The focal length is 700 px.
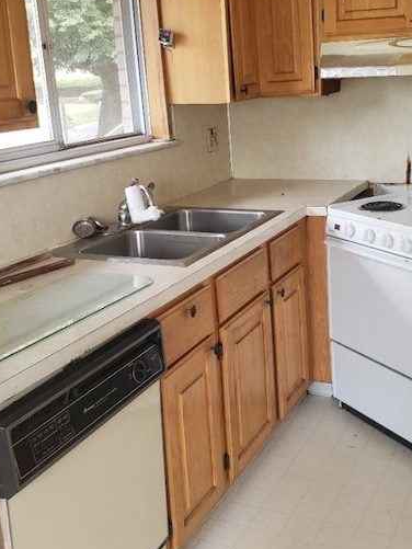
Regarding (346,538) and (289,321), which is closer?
(346,538)

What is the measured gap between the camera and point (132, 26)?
300cm

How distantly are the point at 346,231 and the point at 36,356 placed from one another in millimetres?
1580

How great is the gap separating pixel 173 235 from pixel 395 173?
138 centimetres

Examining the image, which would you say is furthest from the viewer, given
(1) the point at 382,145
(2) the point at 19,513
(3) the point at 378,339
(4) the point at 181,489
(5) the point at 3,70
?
(1) the point at 382,145

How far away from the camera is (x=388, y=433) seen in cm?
279

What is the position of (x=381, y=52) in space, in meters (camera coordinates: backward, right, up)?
(-2.91, 0.76, 0.96)

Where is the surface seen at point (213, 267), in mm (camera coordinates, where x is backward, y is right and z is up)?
(-2147, 23, 21)

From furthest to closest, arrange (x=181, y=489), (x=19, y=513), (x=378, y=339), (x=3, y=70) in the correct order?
(x=378, y=339)
(x=181, y=489)
(x=3, y=70)
(x=19, y=513)

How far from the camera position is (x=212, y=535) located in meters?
2.34

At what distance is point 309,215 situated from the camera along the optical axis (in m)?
2.91

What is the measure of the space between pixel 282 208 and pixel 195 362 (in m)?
0.96

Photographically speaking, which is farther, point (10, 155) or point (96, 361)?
point (10, 155)

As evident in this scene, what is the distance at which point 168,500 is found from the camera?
2036 mm

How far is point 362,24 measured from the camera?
2956 mm

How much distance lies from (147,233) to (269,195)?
0.77 m

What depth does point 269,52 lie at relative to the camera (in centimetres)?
316

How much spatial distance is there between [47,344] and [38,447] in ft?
0.73

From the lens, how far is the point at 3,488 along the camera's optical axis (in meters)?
1.42

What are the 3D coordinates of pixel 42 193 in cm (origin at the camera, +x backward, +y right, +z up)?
(-240, -56, 28)

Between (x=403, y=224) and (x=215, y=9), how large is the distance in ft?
4.10

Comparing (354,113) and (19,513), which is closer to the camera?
(19,513)

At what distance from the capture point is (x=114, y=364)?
170cm
